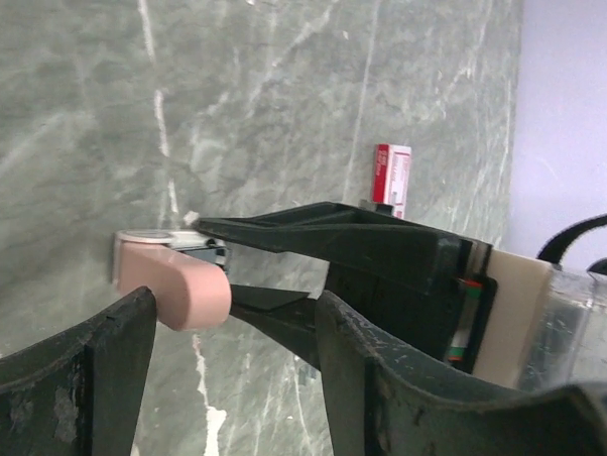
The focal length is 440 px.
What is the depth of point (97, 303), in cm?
19.4
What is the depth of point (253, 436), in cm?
28.9
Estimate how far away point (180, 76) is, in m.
0.209
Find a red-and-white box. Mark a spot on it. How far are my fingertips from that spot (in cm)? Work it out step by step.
Where the fingertips would meet: at (234, 296), depth ≈ 14.9 cm
Red-and-white box: at (390, 155), depth ≈ 34.0 cm
Forward = object depth - fingertip depth = 34.0 - 14.9 = 19.1 cm
Right of the fingertips ≈ 11.5 cm
Down from the fingertips ≈ -8.7 cm
Distance = √(forward² + right² + down²) = √(19.1² + 11.5² + (-8.7)²) = 23.9 cm
